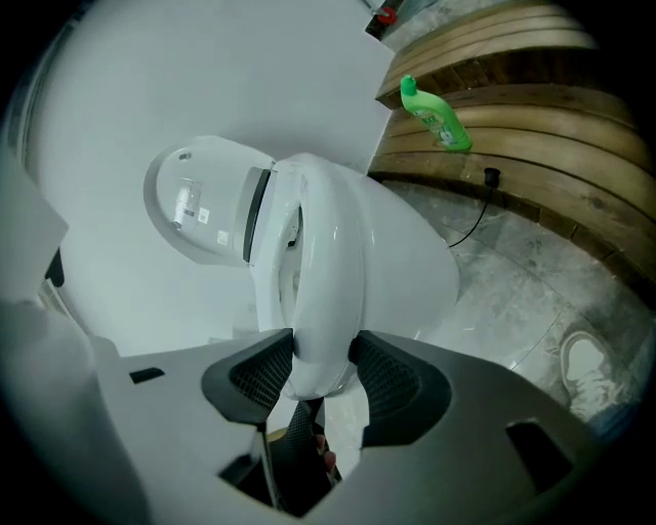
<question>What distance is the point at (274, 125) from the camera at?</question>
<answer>Roughly 0.460 m</answer>
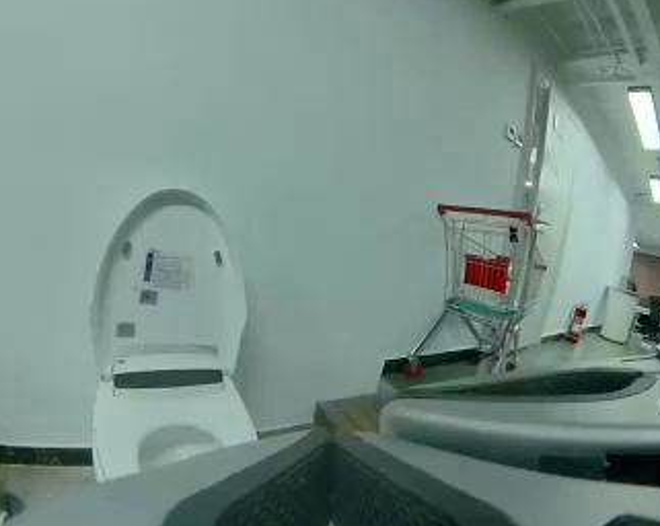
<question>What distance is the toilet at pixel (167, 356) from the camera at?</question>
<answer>Roughly 0.798 m</answer>
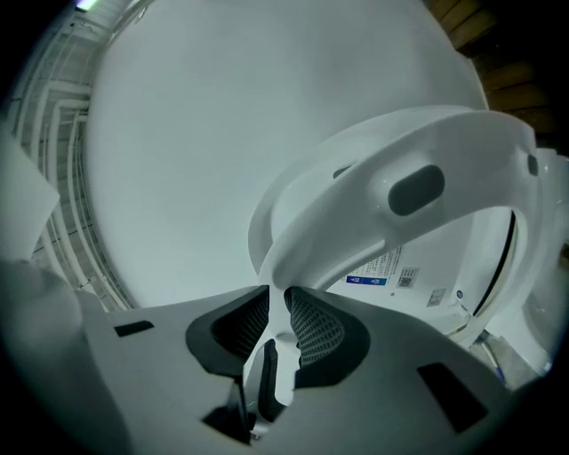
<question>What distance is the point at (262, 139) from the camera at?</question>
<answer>Roughly 0.256 m</answer>
